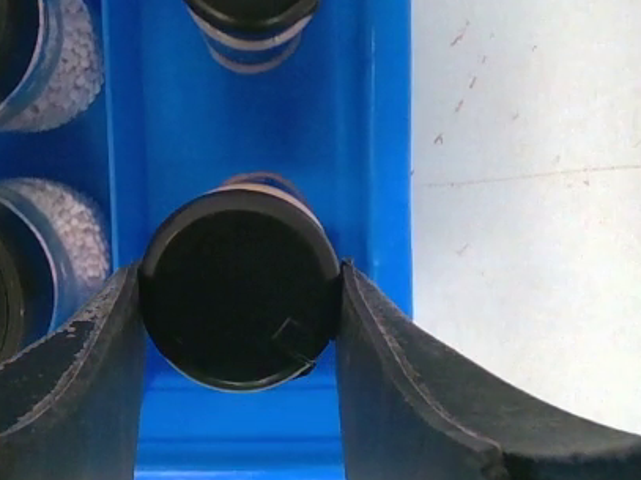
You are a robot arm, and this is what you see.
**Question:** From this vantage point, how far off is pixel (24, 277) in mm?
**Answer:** About 167 mm from the camera.

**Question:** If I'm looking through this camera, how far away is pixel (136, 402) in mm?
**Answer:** The camera is 119 mm from pixel (136, 402).

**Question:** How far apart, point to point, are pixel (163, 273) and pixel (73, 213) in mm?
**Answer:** Best guess: 122 mm.

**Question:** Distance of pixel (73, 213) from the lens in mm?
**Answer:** Somewhere near 236 mm.

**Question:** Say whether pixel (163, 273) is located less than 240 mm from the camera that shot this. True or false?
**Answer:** True.

